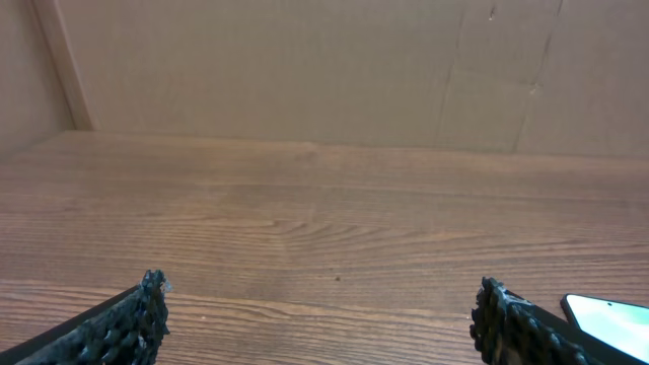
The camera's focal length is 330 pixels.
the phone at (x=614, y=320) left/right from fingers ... right: 0.252 meters
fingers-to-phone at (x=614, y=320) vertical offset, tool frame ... down: 0.161 meters
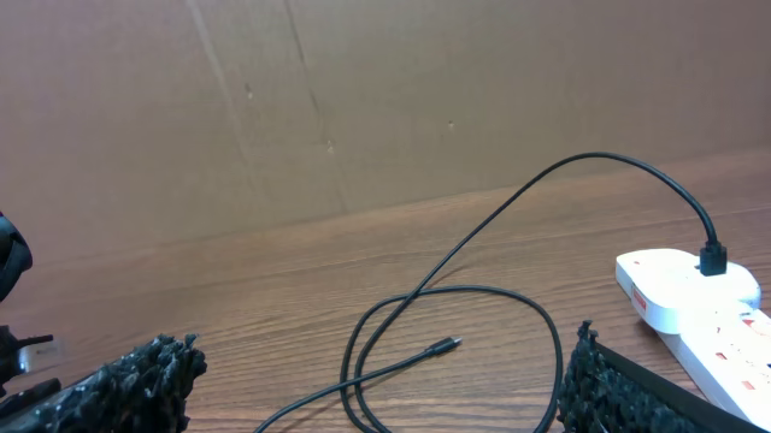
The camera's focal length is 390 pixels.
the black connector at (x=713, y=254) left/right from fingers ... right: 0.221 meters
